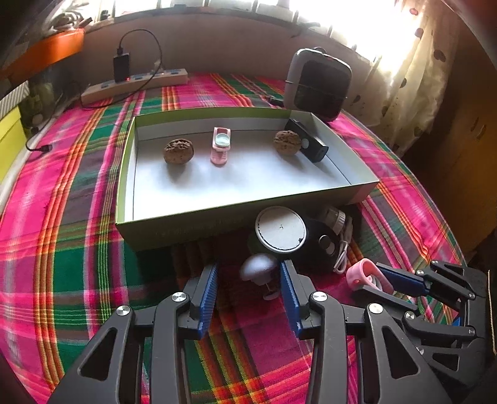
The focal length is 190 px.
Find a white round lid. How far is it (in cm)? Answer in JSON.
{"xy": [280, 228], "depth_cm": 12.0}
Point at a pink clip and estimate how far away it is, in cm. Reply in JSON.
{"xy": [221, 146], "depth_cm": 17.3}
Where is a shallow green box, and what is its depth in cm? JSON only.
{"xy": [216, 223], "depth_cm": 12.4}
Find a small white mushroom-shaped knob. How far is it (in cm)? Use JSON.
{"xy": [257, 268], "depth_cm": 10.9}
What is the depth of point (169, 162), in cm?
16.6
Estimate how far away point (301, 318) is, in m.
0.070
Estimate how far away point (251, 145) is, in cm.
21.9
